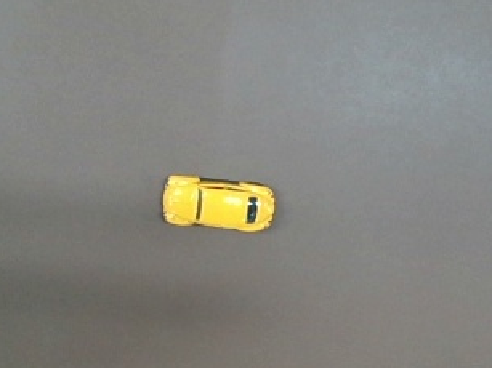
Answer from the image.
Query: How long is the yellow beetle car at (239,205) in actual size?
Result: 10.5 cm.
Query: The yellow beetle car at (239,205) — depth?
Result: 57.4 cm.
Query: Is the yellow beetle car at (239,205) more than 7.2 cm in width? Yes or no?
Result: No.
